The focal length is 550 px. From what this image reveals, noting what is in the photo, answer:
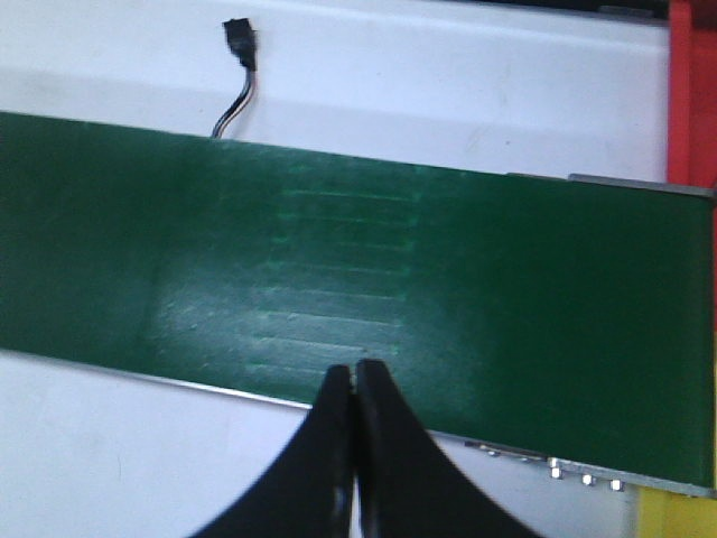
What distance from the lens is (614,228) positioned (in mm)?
295

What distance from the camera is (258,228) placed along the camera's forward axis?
0.312 metres

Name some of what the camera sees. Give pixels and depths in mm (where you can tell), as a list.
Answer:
- yellow tray [678,519]: 312 mm
- red tray [691,94]: 389 mm
- black cable plug [238,34]

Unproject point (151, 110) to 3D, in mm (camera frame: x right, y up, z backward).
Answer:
(-154, 110, -421)

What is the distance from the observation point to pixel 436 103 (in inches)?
15.88

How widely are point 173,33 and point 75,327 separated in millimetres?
256

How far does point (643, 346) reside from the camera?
0.277 meters

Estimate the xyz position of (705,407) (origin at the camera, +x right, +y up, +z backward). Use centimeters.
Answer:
(16.8, -7.3, -26.7)

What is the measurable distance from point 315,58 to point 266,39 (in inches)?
1.71

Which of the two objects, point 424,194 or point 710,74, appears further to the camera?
point 710,74

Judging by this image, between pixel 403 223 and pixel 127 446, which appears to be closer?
pixel 403 223

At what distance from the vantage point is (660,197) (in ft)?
0.977

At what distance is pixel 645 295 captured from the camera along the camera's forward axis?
0.932 feet

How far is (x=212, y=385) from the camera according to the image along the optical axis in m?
0.288

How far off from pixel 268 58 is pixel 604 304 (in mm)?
298

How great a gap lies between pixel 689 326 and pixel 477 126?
7.52 inches

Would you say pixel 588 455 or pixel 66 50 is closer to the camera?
pixel 588 455

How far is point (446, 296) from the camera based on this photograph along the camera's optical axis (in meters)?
0.292
